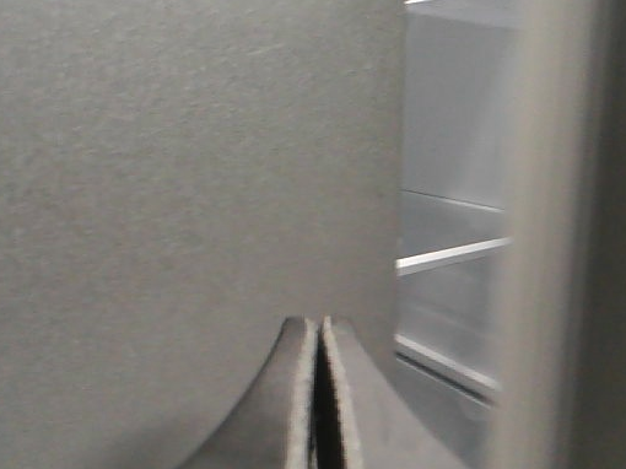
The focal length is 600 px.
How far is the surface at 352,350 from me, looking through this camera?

9.9 centimeters

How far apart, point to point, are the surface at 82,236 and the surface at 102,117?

4.1 centimeters

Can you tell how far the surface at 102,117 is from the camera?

20.4 centimeters

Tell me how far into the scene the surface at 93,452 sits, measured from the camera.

22.6 centimeters

